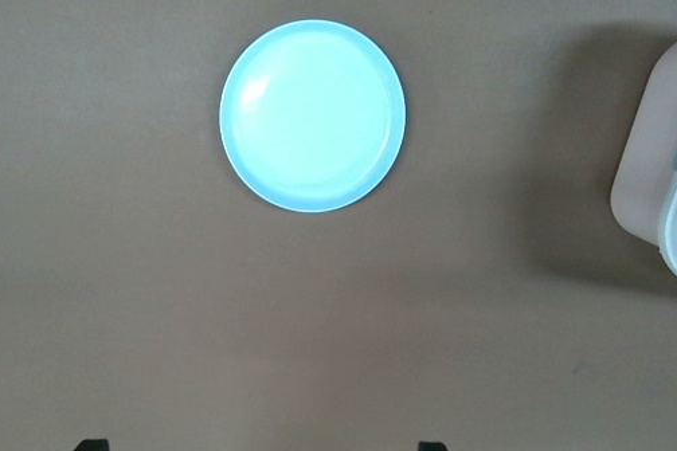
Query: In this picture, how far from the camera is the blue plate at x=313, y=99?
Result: 527 millimeters
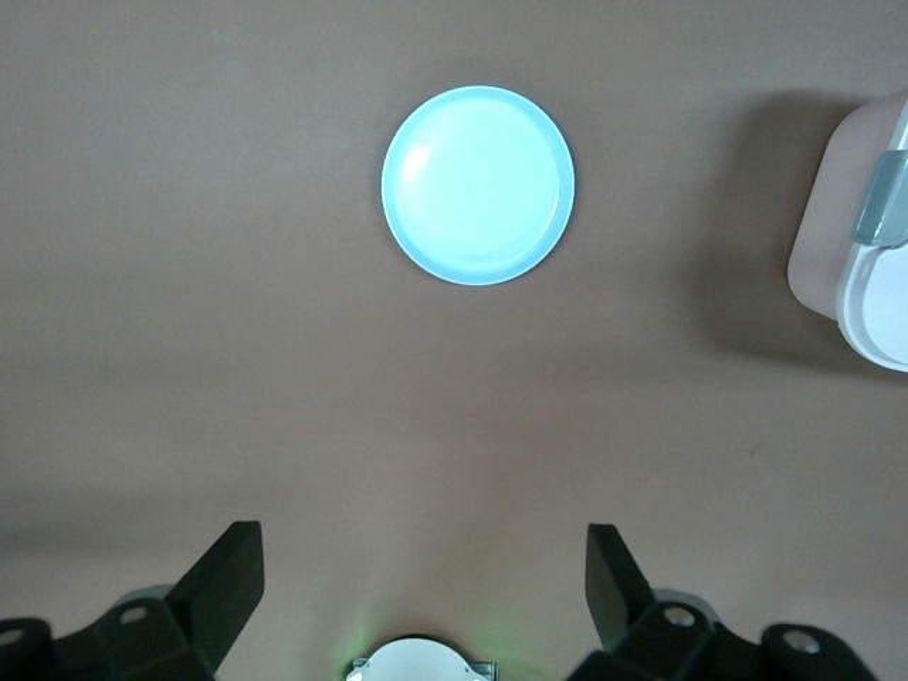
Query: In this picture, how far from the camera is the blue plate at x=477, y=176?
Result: 539 millimeters
